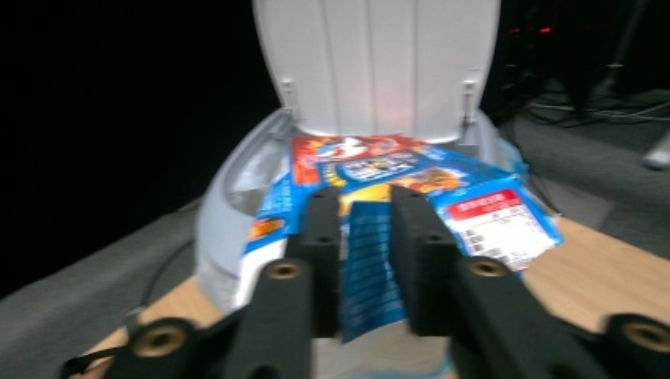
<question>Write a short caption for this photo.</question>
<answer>Gripper holding a colourful packet</answer>
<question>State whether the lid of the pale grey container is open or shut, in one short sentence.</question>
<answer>The lid is open.</answer>
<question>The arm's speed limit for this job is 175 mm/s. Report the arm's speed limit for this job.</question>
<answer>175 mm/s</answer>
<question>The raised lid at (378,63) and the spot at (71,272): how much farther off is the second one in feet? Use a full sentence.</question>
<answer>Taking the raised lid at (378,63) as the reference, the spot at (71,272) is farther away by 4.0 ft.</answer>
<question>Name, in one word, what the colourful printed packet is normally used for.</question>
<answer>Packaging</answer>
